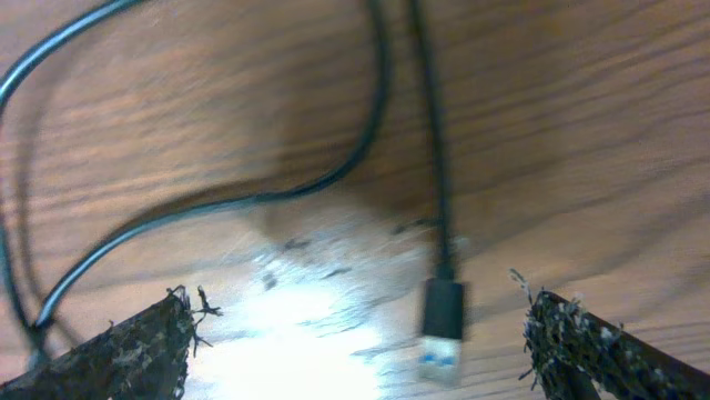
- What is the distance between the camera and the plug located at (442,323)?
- approx. 13 cm
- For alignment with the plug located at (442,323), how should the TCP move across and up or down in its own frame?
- right by 3 cm and down by 3 cm
